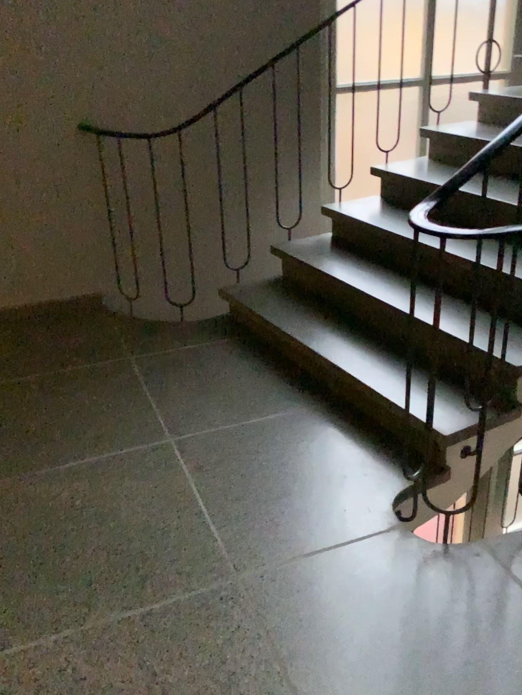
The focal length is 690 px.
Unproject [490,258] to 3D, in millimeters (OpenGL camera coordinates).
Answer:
(903, 352, -2708)

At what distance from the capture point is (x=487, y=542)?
1.96 meters

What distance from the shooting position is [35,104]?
318 cm

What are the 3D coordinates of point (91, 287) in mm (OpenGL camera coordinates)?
(-884, 313, -3622)

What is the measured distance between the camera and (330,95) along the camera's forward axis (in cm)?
343

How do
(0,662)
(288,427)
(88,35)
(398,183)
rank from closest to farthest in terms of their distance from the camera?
(0,662) → (288,427) → (88,35) → (398,183)

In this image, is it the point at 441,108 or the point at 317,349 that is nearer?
the point at 317,349

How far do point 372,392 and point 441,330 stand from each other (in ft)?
1.07

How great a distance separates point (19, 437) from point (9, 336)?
0.96 metres

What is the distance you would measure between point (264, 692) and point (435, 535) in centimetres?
67

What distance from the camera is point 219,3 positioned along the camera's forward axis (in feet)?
10.9

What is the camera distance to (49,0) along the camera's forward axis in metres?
3.03

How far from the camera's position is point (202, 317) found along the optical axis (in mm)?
3483

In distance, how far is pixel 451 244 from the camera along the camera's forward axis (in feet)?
8.92

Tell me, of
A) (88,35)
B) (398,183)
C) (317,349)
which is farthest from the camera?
(398,183)

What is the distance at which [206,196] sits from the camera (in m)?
3.66

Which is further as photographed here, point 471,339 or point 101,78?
point 101,78

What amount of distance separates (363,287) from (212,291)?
928mm

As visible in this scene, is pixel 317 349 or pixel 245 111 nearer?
pixel 317 349

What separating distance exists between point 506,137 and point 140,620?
69.6 inches

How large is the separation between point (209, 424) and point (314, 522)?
2.16ft

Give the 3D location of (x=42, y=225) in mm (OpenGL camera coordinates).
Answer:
(-1074, 601, -3409)

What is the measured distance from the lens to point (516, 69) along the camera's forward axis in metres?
3.95
